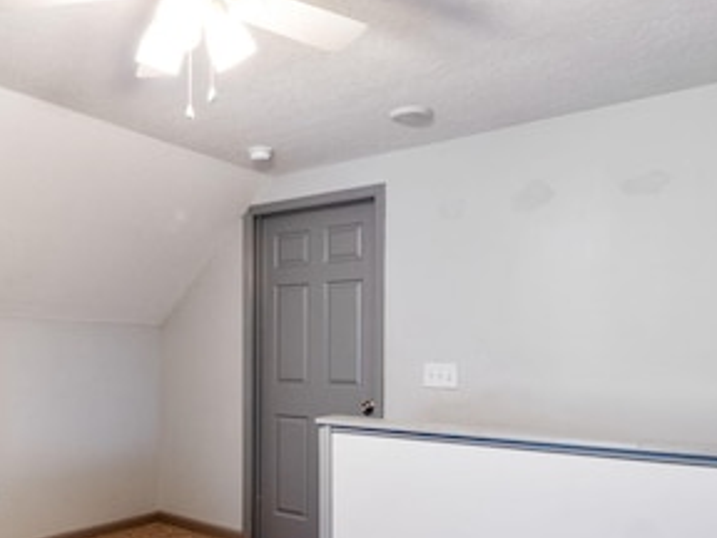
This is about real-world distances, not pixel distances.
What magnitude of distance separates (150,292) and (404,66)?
7.50 feet

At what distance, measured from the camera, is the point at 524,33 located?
105 inches

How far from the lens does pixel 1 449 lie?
3530mm

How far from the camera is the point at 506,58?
2.88 meters

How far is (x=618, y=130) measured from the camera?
346 centimetres

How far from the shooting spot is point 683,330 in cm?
323

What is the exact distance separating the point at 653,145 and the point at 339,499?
6.44 ft

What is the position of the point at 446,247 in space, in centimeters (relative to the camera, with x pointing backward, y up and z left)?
(-377, 8, -40)

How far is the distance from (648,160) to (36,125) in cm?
259

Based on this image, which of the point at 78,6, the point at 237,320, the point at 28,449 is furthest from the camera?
the point at 237,320

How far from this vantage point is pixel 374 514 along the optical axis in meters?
2.56

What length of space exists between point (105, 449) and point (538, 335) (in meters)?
2.61

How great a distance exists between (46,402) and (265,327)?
140 centimetres

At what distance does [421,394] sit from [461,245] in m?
0.76

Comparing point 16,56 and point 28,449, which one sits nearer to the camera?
point 16,56

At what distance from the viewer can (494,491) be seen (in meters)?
2.38

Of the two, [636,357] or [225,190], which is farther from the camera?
[225,190]

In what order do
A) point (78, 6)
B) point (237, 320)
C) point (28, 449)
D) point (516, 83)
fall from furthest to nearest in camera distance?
point (237, 320) → point (28, 449) → point (516, 83) → point (78, 6)

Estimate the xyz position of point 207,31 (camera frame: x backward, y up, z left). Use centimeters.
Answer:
(-195, 63, 41)

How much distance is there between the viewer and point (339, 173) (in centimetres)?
412

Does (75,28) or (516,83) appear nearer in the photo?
(75,28)

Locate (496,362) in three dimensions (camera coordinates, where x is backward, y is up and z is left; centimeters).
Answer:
(-357, -46, -62)

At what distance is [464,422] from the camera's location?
11.8 ft
